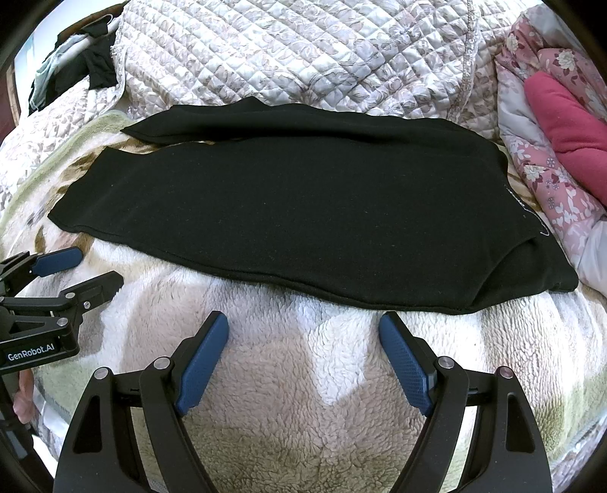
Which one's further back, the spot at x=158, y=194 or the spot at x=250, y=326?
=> The more distant is the spot at x=158, y=194.
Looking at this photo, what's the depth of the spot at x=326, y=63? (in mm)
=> I'd say 297 mm.
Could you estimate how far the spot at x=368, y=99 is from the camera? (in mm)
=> Looks like 340 mm.
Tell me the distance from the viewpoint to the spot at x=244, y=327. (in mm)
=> Around 113 mm.
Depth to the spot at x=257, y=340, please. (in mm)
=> Depth: 109 mm.
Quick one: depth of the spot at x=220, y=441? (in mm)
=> About 75 mm from the camera.
